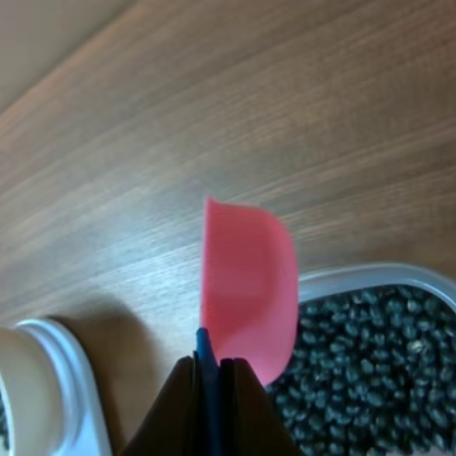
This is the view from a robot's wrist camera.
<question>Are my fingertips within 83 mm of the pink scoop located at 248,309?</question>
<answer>yep</answer>
